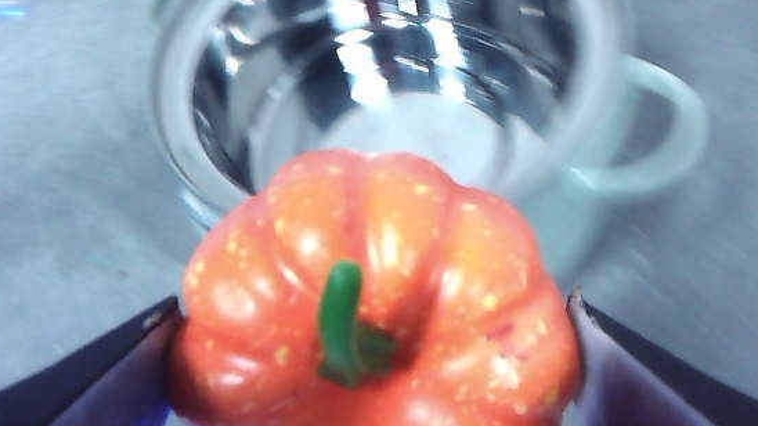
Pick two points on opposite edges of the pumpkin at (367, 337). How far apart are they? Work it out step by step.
True span ≈ 6.6 cm
Edges: (177, 336), (576, 340)
Apparent span = sqrt((576 - 177)^2 + (340 - 336)^2) = 399 px
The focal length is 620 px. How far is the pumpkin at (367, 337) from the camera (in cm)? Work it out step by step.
Depth = focal length * true span / apparent span = 620 * 6.6 / 399 = 10.3 cm
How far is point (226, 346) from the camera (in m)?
0.099
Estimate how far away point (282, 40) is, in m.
0.414
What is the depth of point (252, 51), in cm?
40.1
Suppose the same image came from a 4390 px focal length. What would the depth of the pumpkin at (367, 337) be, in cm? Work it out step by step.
Depth = focal length * true span / apparent span = 4390 * 6.6 / 399 = 72.6 cm
